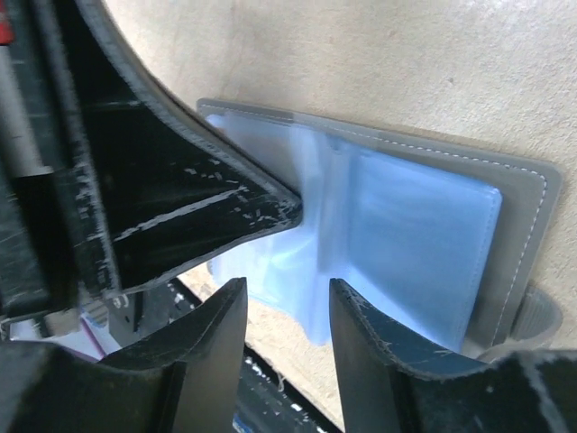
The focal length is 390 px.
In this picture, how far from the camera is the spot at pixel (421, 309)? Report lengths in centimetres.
14.7 cm
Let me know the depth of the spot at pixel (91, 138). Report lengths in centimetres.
10.6 cm
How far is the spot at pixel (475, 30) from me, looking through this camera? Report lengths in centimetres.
11.6 cm
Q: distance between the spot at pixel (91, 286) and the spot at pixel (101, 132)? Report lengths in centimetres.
4.7 cm
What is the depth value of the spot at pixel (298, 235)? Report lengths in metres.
0.177 m
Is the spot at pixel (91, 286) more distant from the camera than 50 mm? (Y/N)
Y
